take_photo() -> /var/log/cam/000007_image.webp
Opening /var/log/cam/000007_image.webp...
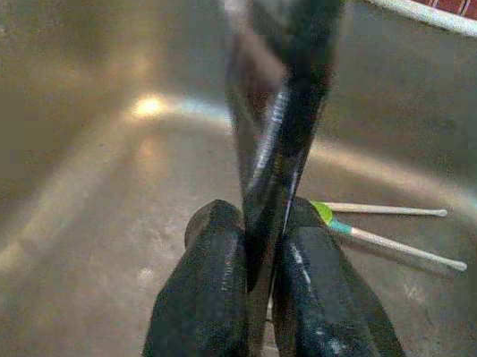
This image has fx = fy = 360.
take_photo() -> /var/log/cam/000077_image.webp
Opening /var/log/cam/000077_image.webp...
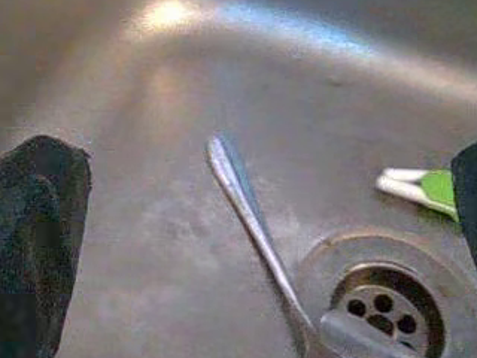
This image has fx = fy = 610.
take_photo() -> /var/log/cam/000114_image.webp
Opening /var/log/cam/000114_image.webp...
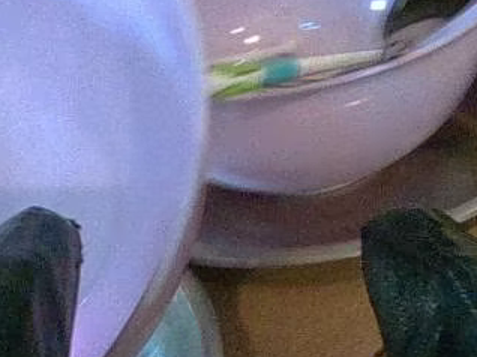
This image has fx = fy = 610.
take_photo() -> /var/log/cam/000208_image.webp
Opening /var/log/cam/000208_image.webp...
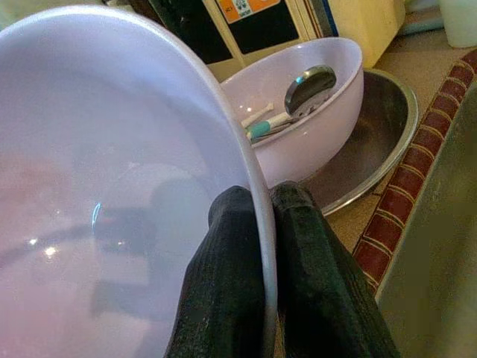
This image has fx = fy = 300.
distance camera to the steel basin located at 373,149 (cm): 19
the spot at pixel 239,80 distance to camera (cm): 27
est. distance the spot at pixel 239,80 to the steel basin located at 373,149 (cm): 13
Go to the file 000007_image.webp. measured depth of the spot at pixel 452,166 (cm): 31
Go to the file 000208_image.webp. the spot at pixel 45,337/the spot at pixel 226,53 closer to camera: spot at pixel 45,337
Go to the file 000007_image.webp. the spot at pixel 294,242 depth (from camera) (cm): 7
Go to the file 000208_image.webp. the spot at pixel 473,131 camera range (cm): 23
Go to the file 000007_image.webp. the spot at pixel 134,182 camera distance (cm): 30
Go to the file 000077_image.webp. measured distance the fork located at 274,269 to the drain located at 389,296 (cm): 5
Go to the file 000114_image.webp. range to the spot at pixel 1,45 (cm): 15
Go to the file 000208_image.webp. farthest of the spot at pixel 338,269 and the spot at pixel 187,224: spot at pixel 187,224
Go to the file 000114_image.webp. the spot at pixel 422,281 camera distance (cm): 8
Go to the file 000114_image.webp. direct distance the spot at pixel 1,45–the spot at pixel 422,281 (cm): 12
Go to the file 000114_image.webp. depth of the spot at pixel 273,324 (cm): 19
